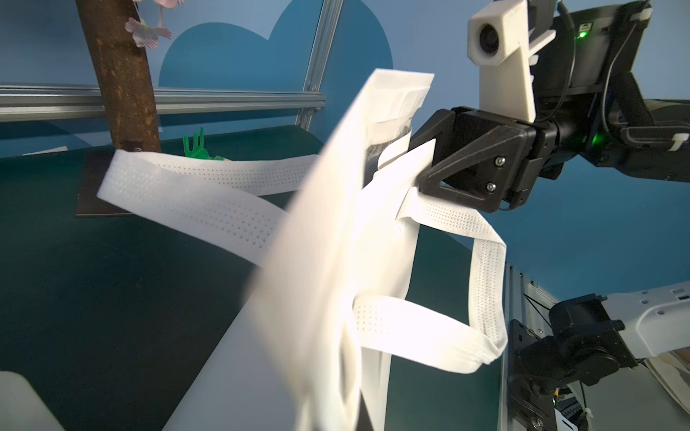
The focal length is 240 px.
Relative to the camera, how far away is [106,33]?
235 mm

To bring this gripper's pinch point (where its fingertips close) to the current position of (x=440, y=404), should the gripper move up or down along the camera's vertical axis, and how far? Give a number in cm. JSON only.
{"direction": "down", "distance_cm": 15.8}

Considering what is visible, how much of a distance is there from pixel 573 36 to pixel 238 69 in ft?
1.848

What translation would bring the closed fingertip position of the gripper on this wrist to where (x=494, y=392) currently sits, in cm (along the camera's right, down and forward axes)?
(22.8, 17.1, 26.2)

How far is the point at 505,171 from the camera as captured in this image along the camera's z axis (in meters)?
0.170

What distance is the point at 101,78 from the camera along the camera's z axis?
0.257 metres

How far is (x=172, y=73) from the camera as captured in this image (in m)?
0.436

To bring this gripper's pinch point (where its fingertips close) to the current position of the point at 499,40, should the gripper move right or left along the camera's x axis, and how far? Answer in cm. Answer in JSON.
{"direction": "right", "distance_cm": 10.0}

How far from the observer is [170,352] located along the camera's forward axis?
239 millimetres

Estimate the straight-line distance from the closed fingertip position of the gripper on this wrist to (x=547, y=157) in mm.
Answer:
206

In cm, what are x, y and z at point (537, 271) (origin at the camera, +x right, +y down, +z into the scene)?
(49.0, 9.1, 60.1)

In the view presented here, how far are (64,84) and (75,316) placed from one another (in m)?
0.298

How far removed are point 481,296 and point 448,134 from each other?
4.90 inches

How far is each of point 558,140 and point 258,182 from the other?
216 mm

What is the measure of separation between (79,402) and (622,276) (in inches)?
34.91

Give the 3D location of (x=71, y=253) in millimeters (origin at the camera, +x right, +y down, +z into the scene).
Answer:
(-294, 21, 263)

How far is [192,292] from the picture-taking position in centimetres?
28.4

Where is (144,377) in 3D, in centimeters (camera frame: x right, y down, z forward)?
(-17.9, 12.3, 21.9)

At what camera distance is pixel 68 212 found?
290 mm

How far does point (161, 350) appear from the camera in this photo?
23.7 cm

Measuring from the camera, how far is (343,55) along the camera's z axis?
627 mm

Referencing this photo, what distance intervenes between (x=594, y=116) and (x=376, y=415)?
0.986 feet

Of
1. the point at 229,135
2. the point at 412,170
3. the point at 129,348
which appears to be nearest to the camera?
the point at 412,170

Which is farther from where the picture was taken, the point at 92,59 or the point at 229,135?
the point at 229,135

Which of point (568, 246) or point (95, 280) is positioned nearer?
point (95, 280)

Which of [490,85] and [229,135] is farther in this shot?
[229,135]

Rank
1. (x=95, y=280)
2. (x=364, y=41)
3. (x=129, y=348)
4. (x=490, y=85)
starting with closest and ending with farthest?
(x=490, y=85) → (x=129, y=348) → (x=95, y=280) → (x=364, y=41)
